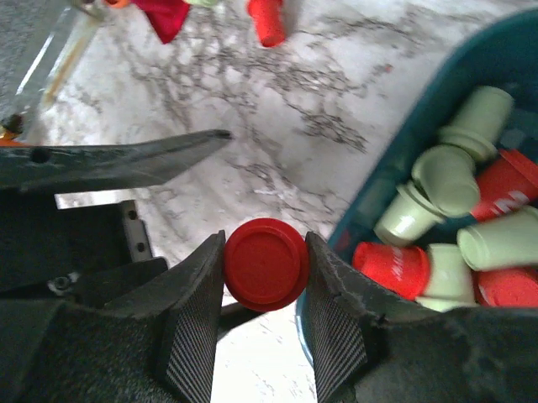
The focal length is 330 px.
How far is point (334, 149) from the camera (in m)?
0.286
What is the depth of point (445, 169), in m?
0.200
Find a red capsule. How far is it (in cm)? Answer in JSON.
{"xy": [265, 263], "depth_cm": 12.3}
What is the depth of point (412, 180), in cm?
23.3
